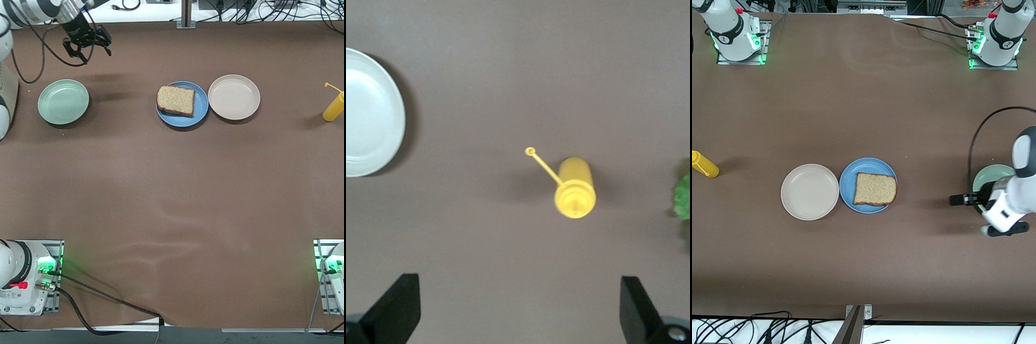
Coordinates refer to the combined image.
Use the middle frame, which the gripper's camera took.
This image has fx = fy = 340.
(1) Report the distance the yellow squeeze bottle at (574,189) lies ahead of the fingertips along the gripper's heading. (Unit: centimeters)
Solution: 23.3 cm.
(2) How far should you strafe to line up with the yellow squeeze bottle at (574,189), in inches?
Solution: Right by 1.8 in.
